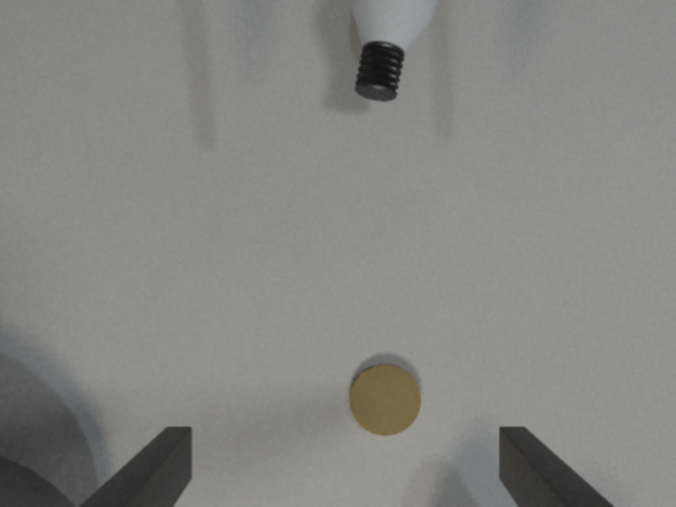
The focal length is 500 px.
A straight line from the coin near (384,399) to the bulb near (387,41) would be 11.5 cm long.
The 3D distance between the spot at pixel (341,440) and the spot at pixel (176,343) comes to 6.6 cm.
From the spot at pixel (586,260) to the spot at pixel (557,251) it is 1.0 cm.
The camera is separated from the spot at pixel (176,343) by 17.0 cm.
